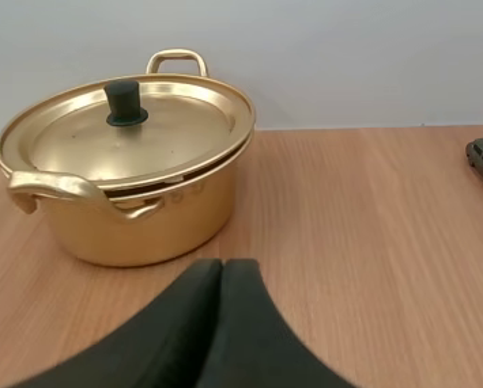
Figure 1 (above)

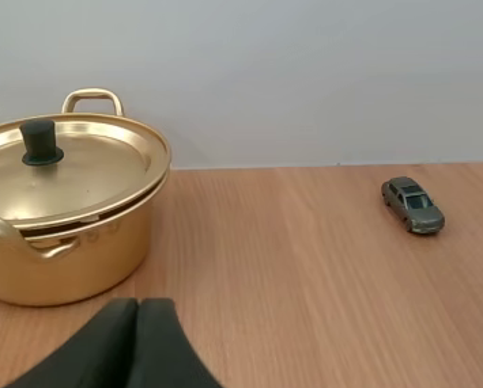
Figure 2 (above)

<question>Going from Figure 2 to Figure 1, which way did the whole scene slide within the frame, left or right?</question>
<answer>Right</answer>
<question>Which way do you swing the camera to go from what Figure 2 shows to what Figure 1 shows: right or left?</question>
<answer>Left</answer>
